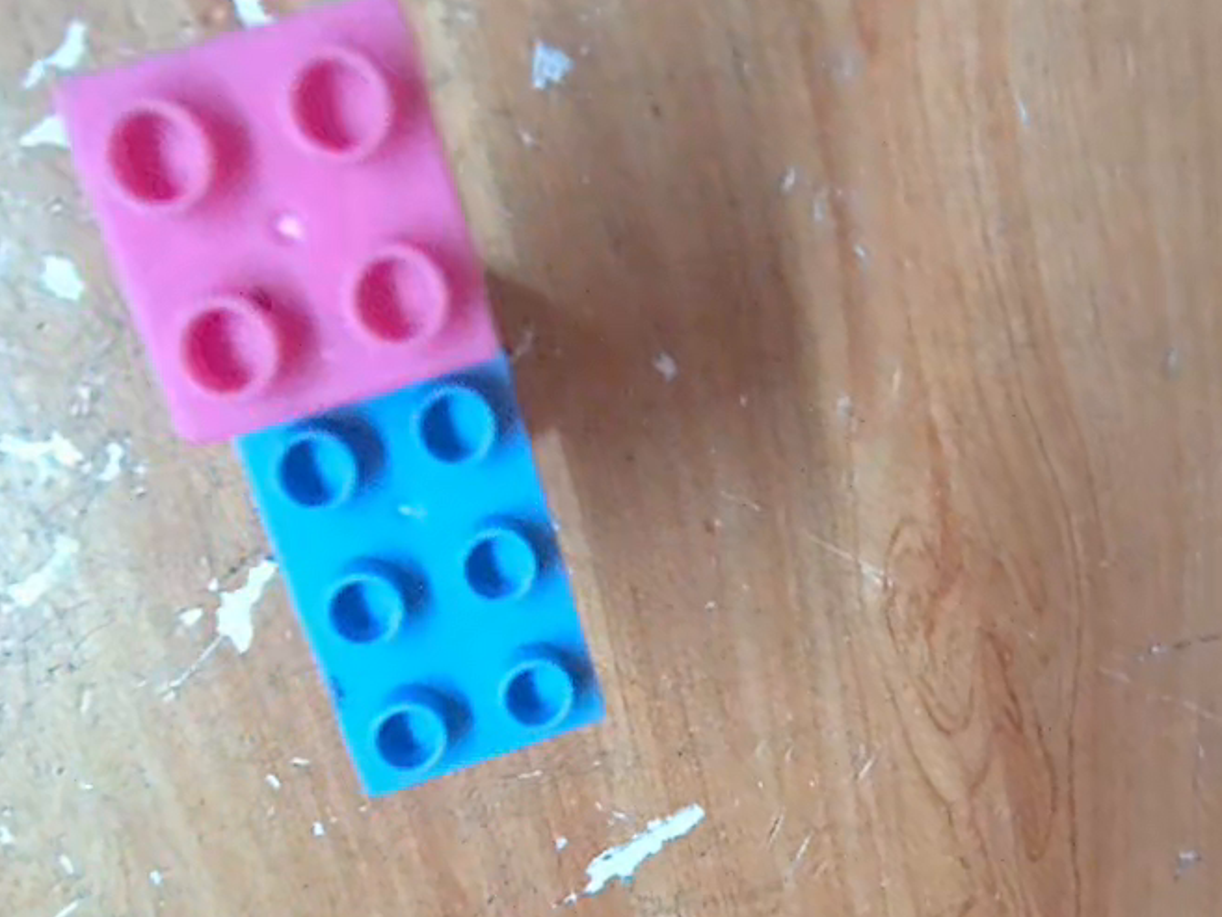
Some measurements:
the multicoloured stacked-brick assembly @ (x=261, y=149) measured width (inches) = 1
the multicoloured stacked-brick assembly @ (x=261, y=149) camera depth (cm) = 11
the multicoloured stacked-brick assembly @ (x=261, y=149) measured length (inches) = 3
